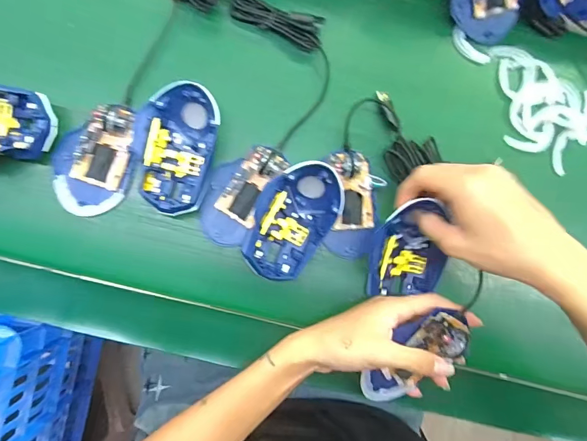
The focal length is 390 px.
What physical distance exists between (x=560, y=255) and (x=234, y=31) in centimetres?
36.9

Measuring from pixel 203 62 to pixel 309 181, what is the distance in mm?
176

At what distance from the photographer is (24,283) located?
37.3 cm

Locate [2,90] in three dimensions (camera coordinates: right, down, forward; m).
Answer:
(-0.263, -0.117, 0.357)

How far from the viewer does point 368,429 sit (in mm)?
464

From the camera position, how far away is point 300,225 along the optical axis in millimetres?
398

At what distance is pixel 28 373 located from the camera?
1.431 ft

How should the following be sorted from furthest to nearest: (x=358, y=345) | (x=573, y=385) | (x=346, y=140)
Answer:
1. (x=573, y=385)
2. (x=346, y=140)
3. (x=358, y=345)

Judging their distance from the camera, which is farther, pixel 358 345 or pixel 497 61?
pixel 497 61

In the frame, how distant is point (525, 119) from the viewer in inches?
17.15

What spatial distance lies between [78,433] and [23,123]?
0.477 meters

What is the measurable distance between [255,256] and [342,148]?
146 mm

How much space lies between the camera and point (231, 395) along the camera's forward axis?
0.349 metres

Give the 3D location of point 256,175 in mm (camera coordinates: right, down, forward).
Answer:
(-38, -45, 401)

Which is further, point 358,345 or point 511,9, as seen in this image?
point 511,9

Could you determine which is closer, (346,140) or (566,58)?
(346,140)

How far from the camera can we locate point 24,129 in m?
0.377

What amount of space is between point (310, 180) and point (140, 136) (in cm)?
16.6

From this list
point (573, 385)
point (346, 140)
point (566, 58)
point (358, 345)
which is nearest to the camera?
point (358, 345)

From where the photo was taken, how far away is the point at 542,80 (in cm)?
44.1

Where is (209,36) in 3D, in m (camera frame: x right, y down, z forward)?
(-0.090, -0.196, 0.422)

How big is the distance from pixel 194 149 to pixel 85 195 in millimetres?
115

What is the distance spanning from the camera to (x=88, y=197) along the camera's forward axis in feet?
1.271
